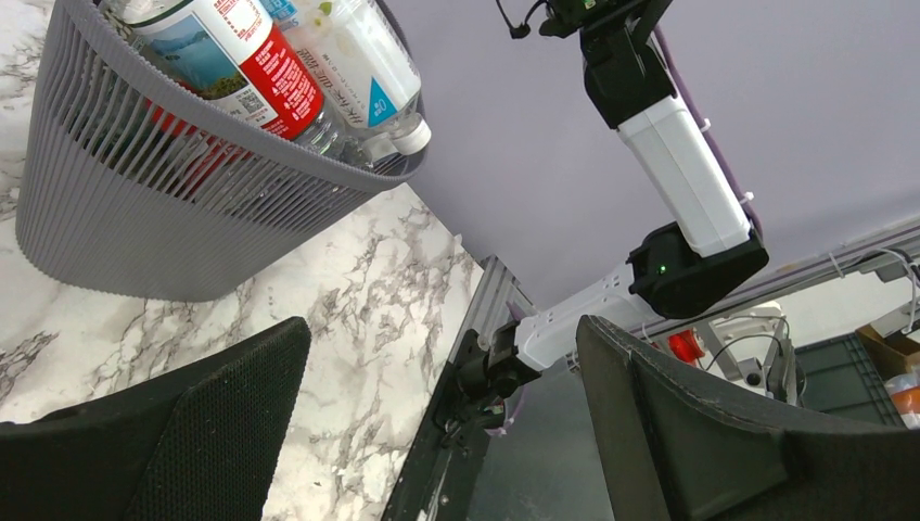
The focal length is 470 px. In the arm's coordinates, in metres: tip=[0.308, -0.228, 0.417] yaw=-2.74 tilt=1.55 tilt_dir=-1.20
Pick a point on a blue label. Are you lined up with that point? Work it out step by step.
Blue label: at (381, 109)
Where the gripper would land, going straight down: (94, 510)
Gap right in the image: about 0.009 m
Gap up in the image: about 0.206 m
Image right, in the arm's axes = (cos(yaw), sin(yaw)) = (cos(-2.74), sin(-2.74)) = (-0.920, -0.391)
Image up, in the arm's axes = (-sin(yaw), cos(yaw)) = (0.391, -0.920)
Move = gap right * image right + gap up * image up = 0.009 * (-0.920, -0.391) + 0.206 * (0.391, -0.920) = (0.072, -0.193) m
Target = tip + move = (0.308, -0.228) + (0.072, -0.193) = (0.380, -0.421) m
Distance to move = sqrt(0.072^2 + (-0.193)^2) = 0.206 m
Lined up (within 0.02 m)? 0.206 >= 0.02, so no
